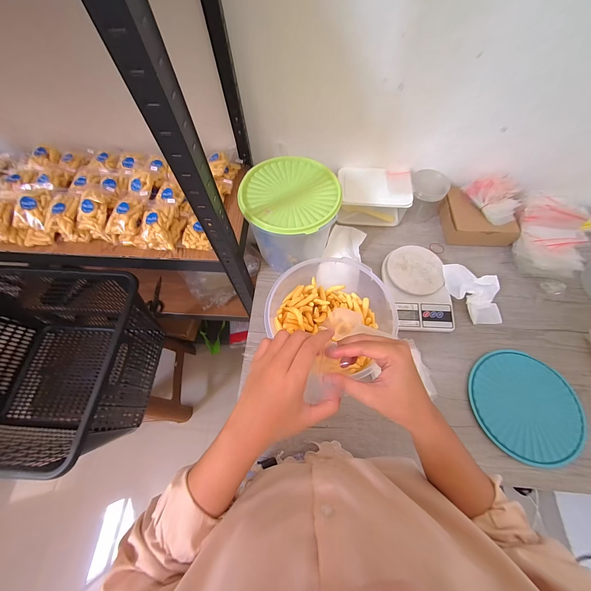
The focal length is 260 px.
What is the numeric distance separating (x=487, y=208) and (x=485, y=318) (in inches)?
11.35

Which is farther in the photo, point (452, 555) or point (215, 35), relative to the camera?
point (215, 35)

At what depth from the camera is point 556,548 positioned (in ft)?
0.814

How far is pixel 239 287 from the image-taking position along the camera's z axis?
2.211 feet

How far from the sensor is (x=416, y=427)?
247mm

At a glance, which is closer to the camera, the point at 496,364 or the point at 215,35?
the point at 215,35

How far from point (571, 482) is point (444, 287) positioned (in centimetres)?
41.5

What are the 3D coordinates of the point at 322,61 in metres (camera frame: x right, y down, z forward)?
(0.054, -0.470, 0.512)

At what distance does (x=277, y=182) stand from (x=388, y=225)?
0.345m

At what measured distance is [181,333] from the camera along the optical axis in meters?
1.151

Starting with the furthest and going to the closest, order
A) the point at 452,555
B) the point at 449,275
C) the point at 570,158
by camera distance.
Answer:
the point at 570,158
the point at 449,275
the point at 452,555

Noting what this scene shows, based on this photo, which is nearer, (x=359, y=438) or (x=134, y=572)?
(x=134, y=572)

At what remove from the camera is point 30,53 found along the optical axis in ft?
2.087

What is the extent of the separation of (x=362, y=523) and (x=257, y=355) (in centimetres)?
17.6

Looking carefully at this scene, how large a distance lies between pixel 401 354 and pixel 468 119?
3.384ft

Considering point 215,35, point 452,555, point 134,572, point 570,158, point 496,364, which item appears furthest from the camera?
point 570,158

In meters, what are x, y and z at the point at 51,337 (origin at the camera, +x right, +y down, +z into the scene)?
(-0.870, 0.149, 0.913)

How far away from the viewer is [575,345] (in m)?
0.559

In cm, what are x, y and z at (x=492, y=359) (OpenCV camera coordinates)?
(41.7, 13.6, 54.1)

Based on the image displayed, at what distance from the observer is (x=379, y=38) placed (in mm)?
466

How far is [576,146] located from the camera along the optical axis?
746 mm

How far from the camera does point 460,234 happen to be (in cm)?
65.3

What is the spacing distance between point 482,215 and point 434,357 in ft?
1.370
